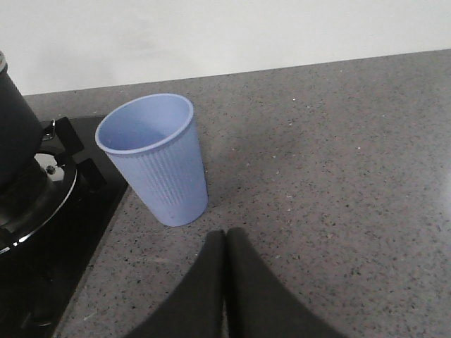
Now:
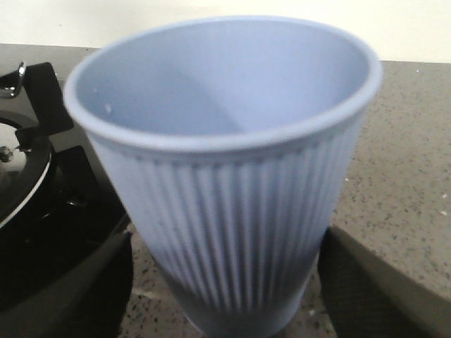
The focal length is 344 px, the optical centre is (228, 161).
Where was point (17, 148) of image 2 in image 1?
[56, 165]
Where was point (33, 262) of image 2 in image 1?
[81, 218]
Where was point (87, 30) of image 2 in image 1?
[76, 75]
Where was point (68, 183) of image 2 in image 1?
[88, 180]
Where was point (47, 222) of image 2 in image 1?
[83, 200]
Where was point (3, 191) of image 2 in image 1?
[56, 189]
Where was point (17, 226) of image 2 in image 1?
[69, 204]
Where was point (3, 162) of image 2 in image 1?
[50, 174]
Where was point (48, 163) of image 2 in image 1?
[75, 171]
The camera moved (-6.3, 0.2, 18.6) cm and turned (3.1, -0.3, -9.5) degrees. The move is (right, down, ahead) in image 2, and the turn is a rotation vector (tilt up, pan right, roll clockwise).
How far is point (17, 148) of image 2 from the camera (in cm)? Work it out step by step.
Same point in image 1: (56, 165)
Lens distortion: small
Without the rotation = (56, 165) rotated by (-3.1, 0.3, 9.5) degrees = (58, 155)
Parallax in x = 58 − 17 = 41 px
Pixels from centre = 58 − 228 = -170 px
Depth = (focal length × move right − pixels from centre × move ahead) ÷ parallax = (344 × (-6.3) − (-170) × 18.6) ÷ 41 = (-2167.2 − (-3162)) ÷ 41 = 994.8 ÷ 41 = 24.3 cm
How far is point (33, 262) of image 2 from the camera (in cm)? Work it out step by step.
Same point in image 1: (81, 218)
Lens distortion: small
Without the rotation = (81, 218) rotated by (-3.1, 0.3, 9.5) degrees = (73, 212)
Parallax in y = 212 − 262 = -50 px
Pixels from centre = 212 − 161 = 51 px
Depth = (focal length × move down − pixels from centre × move ahead) ÷ parallax = (344 × 0.2 − 51 × 18.6) ÷ (-50) = (68.8 − 948.6) ÷ (-50) = -879.8 ÷ (-50) = 17.6 cm
